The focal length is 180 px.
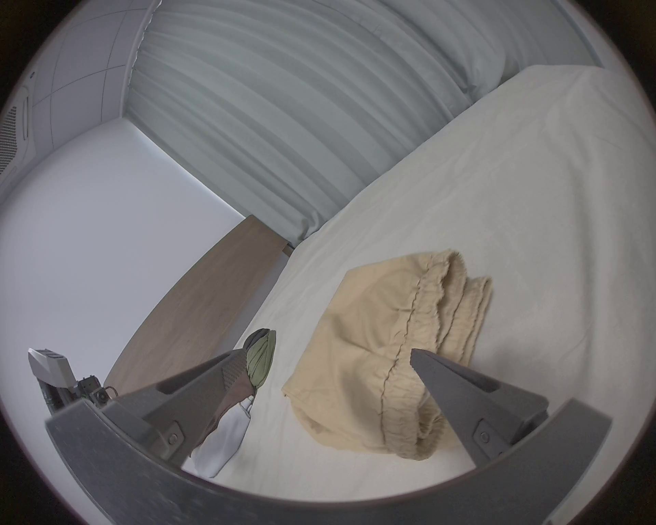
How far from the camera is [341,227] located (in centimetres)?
79.1

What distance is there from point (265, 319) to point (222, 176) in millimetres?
1105

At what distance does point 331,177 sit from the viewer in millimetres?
1015

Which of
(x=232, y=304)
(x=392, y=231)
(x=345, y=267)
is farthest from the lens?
(x=232, y=304)

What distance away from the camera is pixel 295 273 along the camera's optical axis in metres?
0.863

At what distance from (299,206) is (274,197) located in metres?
0.190

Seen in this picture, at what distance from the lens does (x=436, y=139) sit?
1.900ft

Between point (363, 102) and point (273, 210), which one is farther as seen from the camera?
point (273, 210)

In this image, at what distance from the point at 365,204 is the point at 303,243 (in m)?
0.653

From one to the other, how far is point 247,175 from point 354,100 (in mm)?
840

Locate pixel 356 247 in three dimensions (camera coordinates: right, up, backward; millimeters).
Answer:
(82, 44, -495)

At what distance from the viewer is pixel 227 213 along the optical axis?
1.290 meters

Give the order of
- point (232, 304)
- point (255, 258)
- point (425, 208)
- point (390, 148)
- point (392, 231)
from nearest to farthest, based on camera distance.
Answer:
point (425, 208)
point (392, 231)
point (390, 148)
point (232, 304)
point (255, 258)

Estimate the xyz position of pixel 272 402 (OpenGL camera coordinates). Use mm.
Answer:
(-112, -287, -298)

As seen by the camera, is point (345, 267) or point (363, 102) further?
point (363, 102)

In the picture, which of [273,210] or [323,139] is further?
[273,210]

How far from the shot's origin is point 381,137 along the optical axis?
2.589 feet

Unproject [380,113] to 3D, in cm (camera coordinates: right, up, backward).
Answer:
(26.7, 74.7, -70.2)

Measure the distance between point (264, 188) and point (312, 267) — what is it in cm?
79.2

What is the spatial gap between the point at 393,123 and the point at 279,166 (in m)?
0.727

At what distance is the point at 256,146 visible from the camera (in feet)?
3.205

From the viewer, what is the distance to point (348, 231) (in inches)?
26.34

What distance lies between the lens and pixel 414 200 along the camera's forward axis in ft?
1.312
